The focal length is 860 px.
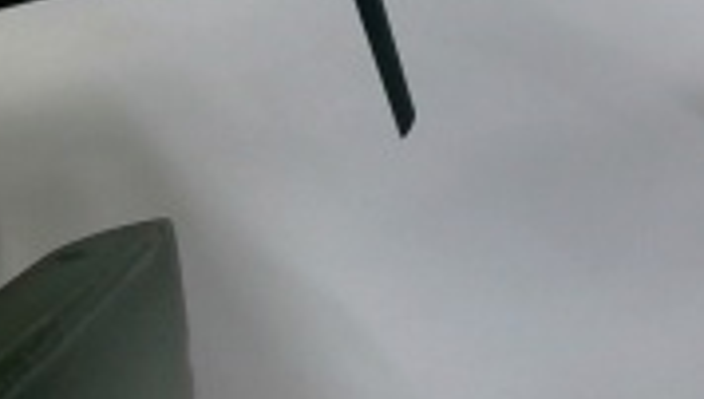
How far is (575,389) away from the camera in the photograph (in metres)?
0.23

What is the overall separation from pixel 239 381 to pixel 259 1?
291 millimetres

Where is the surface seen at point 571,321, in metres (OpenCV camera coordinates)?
(0.065, 0.036, 0.246)

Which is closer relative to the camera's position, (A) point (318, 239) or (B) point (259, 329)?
(B) point (259, 329)

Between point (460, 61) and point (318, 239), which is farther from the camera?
point (460, 61)

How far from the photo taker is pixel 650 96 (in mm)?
334

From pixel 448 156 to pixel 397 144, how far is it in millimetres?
25

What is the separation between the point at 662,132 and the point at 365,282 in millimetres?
127

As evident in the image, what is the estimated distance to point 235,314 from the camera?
0.29 m

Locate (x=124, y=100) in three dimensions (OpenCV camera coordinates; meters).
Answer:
(-0.104, -0.047, 0.433)

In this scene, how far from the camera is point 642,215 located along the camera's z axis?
0.905ft

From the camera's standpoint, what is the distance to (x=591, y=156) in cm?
31.0

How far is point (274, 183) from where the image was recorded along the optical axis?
345mm

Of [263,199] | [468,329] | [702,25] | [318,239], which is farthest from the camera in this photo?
[702,25]

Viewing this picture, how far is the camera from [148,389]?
8.4 cm

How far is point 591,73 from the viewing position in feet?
1.17

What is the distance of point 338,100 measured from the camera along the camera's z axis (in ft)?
1.27

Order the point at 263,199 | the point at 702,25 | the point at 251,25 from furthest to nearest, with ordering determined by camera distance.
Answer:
the point at 251,25 → the point at 702,25 → the point at 263,199

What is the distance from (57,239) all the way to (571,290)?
0.20m

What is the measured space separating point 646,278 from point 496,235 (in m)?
0.06

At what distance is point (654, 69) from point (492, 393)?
0.18 m

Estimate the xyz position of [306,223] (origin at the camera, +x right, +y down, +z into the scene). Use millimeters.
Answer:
(-15, 8, 319)

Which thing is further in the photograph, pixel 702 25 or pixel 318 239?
pixel 702 25
